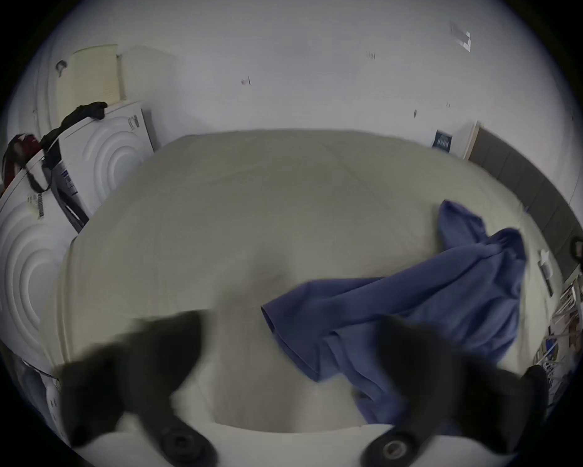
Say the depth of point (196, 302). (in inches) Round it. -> About 7 inches
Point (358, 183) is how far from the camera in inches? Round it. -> About 15 inches
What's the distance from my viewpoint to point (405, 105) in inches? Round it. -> About 28 inches
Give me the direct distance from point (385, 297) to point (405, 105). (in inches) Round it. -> About 45 inches
